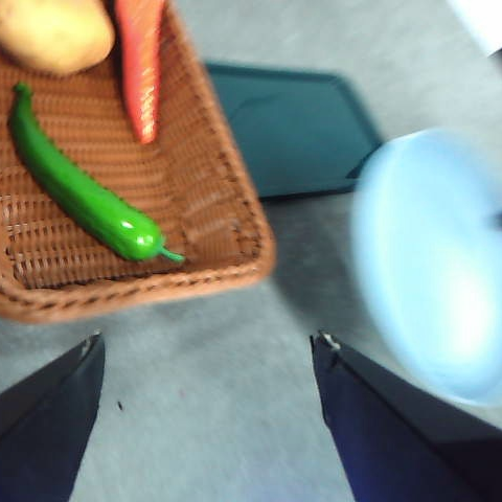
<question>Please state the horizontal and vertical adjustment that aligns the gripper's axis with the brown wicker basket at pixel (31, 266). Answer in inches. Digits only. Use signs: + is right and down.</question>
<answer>[-4.4, 1.6]</answer>
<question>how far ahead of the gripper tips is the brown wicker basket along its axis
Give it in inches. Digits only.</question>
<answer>6.4</answer>
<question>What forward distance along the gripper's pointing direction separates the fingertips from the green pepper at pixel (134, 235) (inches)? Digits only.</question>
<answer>6.9</answer>
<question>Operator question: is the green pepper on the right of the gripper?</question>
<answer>no</answer>
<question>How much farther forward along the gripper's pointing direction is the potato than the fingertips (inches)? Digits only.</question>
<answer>9.9</answer>
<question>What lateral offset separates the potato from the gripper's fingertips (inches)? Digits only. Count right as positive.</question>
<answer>-4.1</answer>
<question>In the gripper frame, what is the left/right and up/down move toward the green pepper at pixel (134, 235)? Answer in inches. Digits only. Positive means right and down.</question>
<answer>[-1.9, 1.0]</answer>
